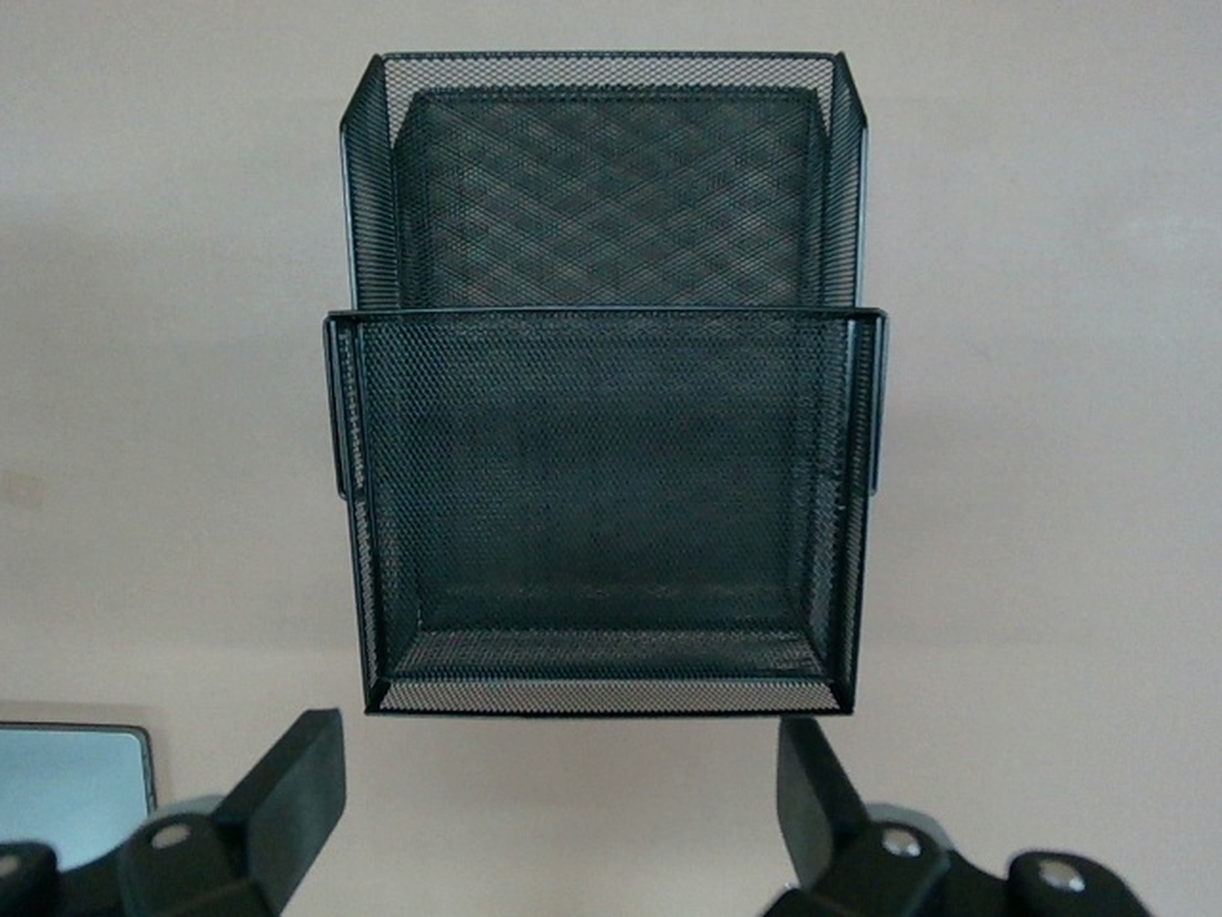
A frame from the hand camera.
the basket at (604,358) width across: 0.26 meters.
depth of the basket at (604,358): 0.48 meters.
the basket at (604,358) actual length: 0.38 meters.
